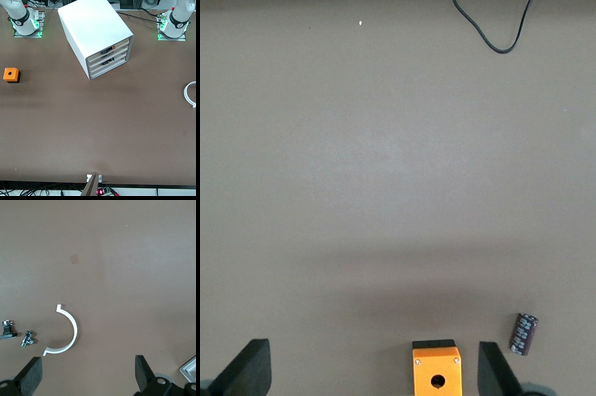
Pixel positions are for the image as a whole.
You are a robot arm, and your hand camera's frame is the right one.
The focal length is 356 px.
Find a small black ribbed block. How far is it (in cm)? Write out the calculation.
Position in the image: (524, 333)
Opposite edges: (516, 354), (528, 315)
Apparent span = √((528 − 516)² + (354 − 315)²) = 41 px
Real span ≈ 6.7 cm
Distance = focal length × real span / apparent span = 356 × 6.7 / 41 = 58.2 cm
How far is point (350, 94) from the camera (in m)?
0.561
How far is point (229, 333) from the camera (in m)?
0.589
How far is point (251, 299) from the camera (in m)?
0.585
